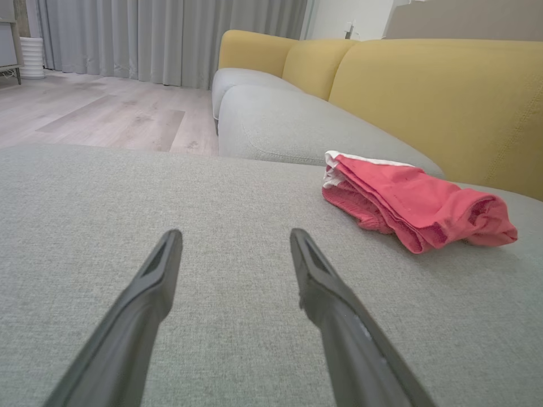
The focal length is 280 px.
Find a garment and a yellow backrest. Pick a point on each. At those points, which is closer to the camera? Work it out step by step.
Garment: pixel (406, 204), depth: about 26.1 cm
Yellow backrest: pixel (486, 102), depth: about 67.2 cm
Comparison: 26.1 < 67.2
Closer to the camera: garment
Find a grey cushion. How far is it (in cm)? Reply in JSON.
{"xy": [11, 246], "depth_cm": 21.1}
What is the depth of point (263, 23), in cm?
318.0
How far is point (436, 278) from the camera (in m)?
0.239
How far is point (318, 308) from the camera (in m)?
0.081
